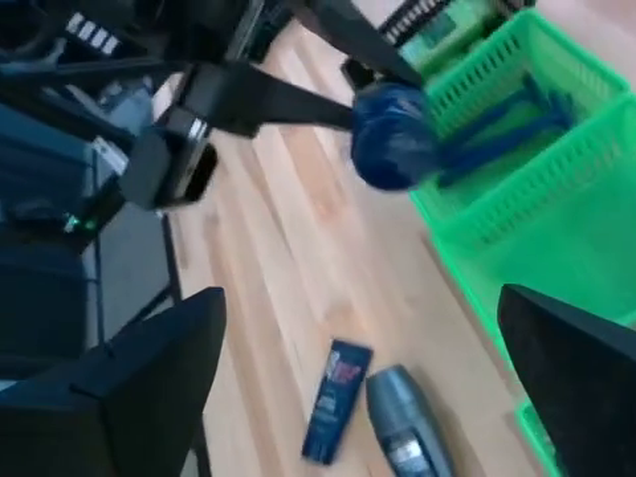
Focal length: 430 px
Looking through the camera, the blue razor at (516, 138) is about 33.1 cm away.
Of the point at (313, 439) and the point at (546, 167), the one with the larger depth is the point at (313, 439).
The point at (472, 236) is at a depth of 31.4 cm.
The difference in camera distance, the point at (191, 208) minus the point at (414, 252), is 26.0 cm.
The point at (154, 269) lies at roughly 235.2 cm from the camera.
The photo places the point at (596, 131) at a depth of 26.7 cm.
